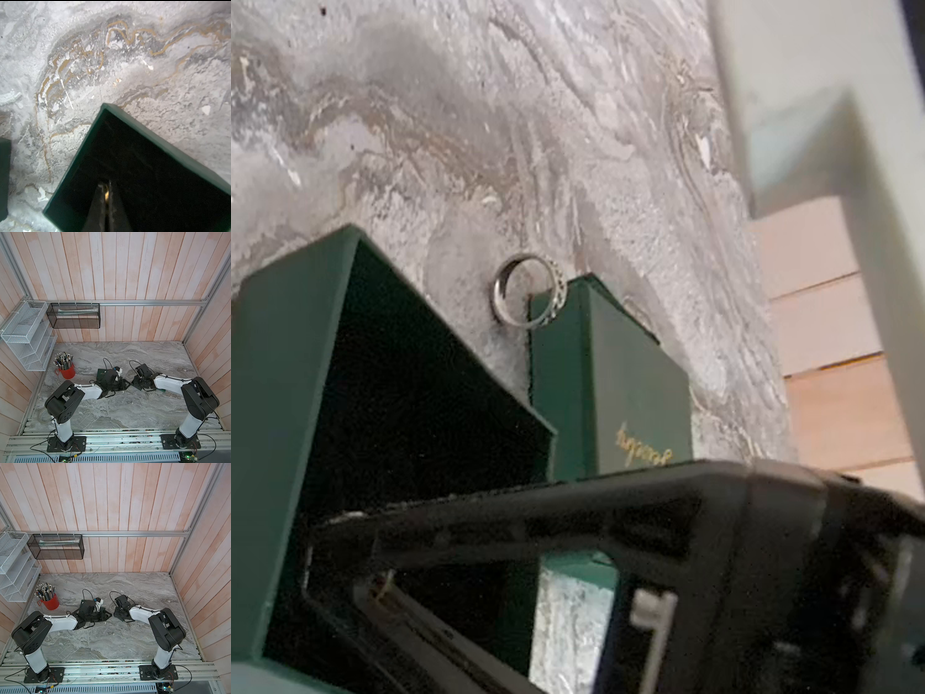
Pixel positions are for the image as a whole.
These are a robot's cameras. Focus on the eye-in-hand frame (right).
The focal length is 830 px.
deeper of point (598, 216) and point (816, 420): Point (816, 420).
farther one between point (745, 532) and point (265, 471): Point (265, 471).
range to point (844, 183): 133 mm.
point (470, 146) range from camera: 275 mm.
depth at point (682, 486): 116 mm.
